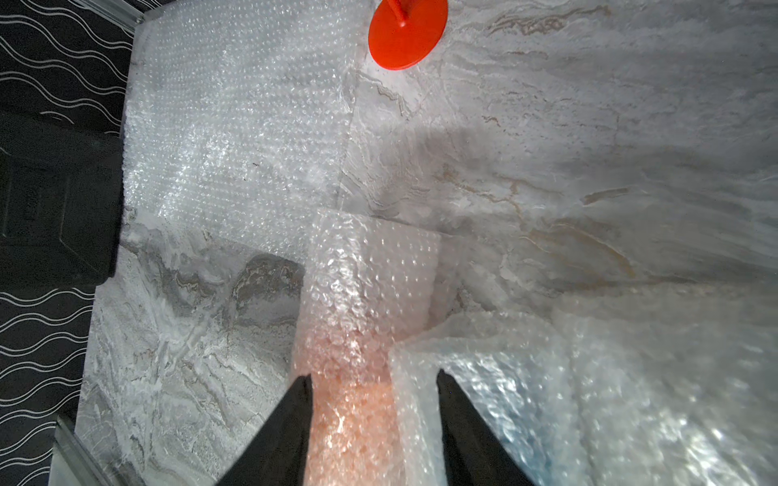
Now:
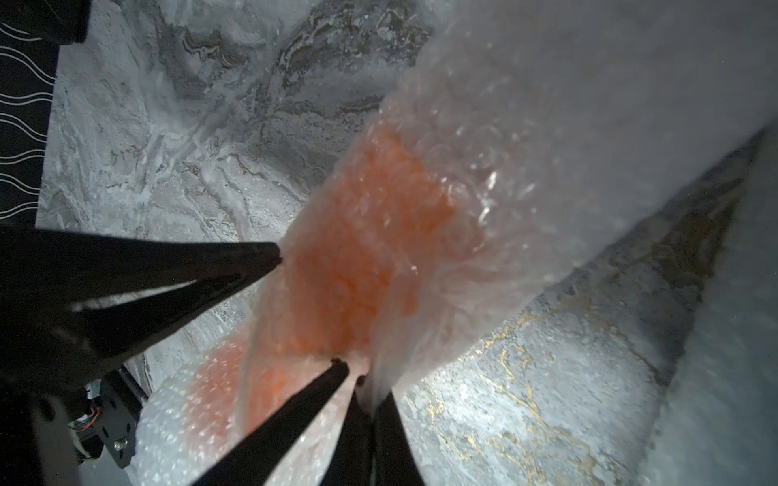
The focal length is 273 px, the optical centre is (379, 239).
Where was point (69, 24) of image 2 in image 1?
[102, 271]
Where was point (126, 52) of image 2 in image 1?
[141, 285]
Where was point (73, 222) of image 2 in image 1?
[106, 409]
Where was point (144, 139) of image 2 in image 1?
[155, 344]
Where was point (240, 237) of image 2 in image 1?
[222, 413]
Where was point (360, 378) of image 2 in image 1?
moved
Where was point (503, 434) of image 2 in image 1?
out of view
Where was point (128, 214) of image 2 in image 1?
[147, 400]
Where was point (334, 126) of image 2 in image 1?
[267, 334]
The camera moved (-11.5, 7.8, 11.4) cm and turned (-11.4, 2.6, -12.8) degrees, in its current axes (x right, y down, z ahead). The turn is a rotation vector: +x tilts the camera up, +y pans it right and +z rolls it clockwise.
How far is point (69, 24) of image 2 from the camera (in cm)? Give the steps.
In image 1: (102, 271)
Lens distortion: small, but non-square pixels can throw off triangulation
Depth by eye ≈ 30.1 cm
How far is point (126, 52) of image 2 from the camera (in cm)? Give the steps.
In image 1: (141, 285)
Lens distortion: small, but non-square pixels can throw off triangulation
Depth by eye ≈ 27.2 cm
